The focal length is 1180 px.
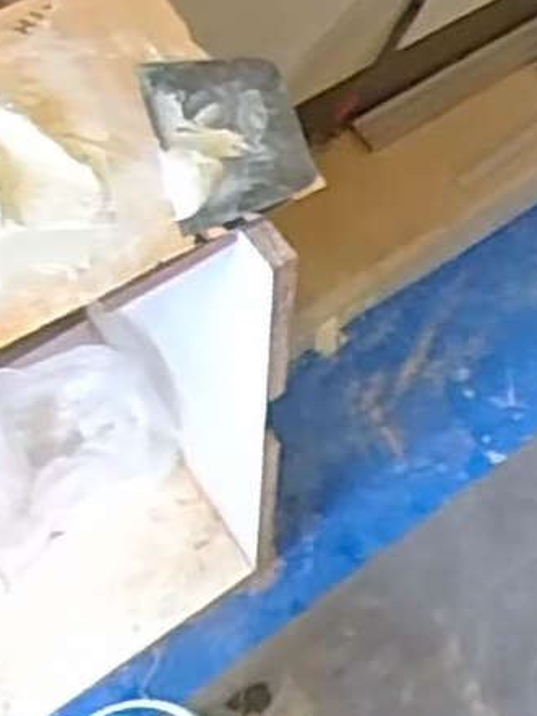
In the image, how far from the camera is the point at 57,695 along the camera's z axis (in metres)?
1.244

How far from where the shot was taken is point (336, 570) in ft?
4.272

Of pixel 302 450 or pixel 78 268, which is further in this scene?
pixel 302 450

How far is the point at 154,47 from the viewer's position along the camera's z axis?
0.809m

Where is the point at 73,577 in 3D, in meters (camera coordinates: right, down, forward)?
(-0.202, 0.226, 1.280)

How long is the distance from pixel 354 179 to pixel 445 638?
1.918 ft

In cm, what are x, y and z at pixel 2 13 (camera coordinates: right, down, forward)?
(-18.8, -24.2, 82.1)

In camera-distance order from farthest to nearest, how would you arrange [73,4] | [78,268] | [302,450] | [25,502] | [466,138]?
[466,138] > [302,450] > [25,502] > [73,4] > [78,268]

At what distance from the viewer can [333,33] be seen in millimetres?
1325

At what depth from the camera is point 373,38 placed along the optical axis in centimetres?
141.4

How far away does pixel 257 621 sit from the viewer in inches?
50.20

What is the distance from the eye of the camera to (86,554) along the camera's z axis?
4.246 feet

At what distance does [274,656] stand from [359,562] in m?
0.133

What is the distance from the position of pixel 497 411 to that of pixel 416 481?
133 mm

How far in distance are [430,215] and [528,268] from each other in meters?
0.142

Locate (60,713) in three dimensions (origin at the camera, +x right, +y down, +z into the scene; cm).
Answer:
(-20.5, 35.0, 123.7)

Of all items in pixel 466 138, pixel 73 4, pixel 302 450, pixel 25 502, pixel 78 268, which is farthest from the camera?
pixel 466 138

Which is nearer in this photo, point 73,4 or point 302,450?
point 73,4

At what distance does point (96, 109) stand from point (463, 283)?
77.0 cm

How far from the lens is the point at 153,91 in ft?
2.614

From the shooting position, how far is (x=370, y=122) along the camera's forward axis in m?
1.562

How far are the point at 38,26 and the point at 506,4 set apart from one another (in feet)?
3.139

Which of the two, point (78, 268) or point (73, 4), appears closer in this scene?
point (78, 268)
